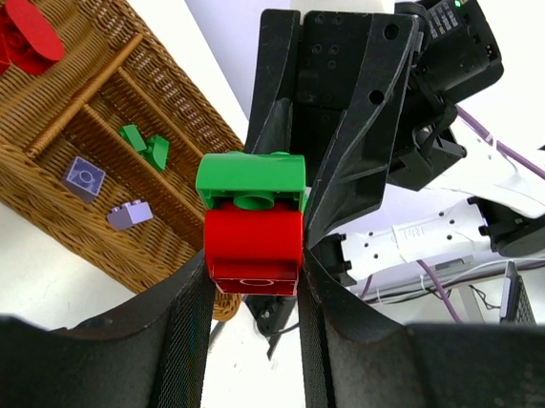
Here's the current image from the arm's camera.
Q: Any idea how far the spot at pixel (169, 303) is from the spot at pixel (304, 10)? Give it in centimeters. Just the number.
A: 17.9
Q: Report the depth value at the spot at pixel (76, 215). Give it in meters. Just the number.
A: 0.308
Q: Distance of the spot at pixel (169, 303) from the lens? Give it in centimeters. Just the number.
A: 8.8
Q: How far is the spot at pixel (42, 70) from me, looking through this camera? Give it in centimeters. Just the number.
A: 37.6
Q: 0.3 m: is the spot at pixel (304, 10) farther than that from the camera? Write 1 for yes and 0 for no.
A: 0
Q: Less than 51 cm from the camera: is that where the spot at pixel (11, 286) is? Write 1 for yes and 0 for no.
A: 1
